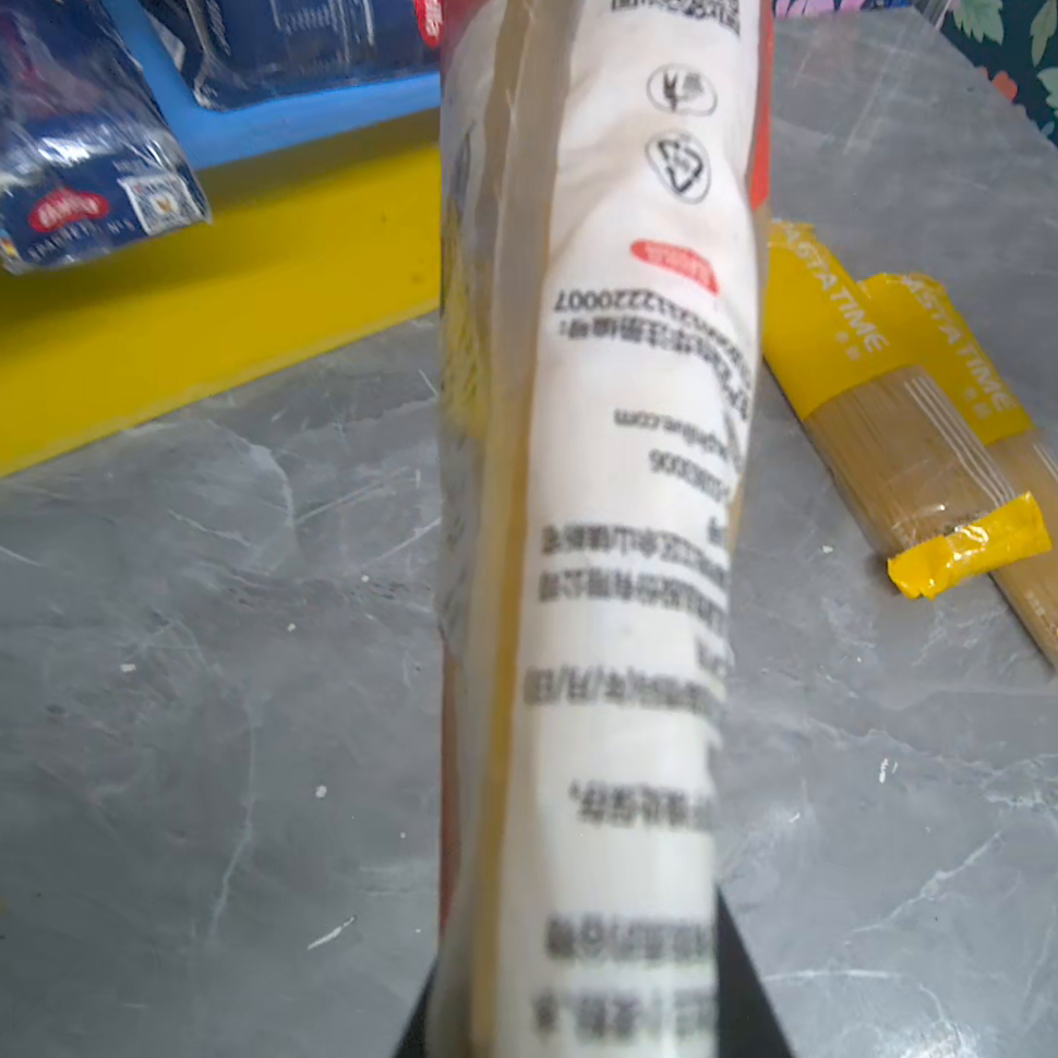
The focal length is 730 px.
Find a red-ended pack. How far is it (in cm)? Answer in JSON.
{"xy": [608, 20], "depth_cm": 9.6}
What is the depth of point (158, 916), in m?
0.290
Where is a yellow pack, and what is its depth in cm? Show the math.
Pixel: (941, 511)
Opposite edges: (815, 444), (932, 373)
Size in pixels = √((932 - 815)² + (444 - 373)²) = 137 px
Real size ≈ 8.2 cm
Depth = focal length · real size / size in pixels = 730 · 8.2 / 137 = 43.7 cm
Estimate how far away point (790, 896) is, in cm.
32.9
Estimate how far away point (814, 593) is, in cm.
40.9
